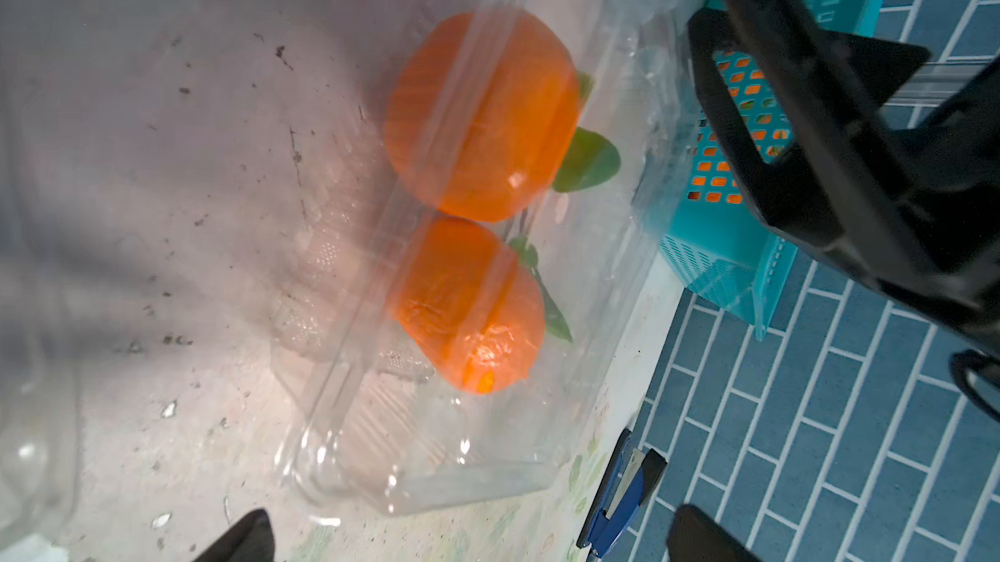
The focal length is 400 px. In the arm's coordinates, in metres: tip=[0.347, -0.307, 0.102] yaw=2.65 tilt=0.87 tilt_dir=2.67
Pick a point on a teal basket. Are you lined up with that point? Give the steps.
Teal basket: at (723, 228)
Spot straight below the gripper: (290, 359)
Error right in the image ≈ 0.272 m
Error up in the image ≈ -0.008 m (measured parallel to the ground, though from here the point appears above the landing spot)
Image right, in the arm's axes = (cos(yaw), sin(yaw)) = (cos(2.65), sin(2.65)) = (-0.882, 0.472)
Image up, in the arm's axes = (-sin(yaw), cos(yaw)) = (-0.472, -0.882)
Move = error right · image right + error up · image up = 0.272 · (-0.882, 0.472) + (-0.008) · (-0.472, -0.882) = (-0.236, 0.135) m
New position = tip + move = (0.347, -0.307) + (-0.236, 0.135) = (0.111, -0.172) m
Distance to move = √((-0.236)² + 0.135²) = 0.272 m
Lined up (within 0.02 m)? 0.272 ≥ 0.02, so no
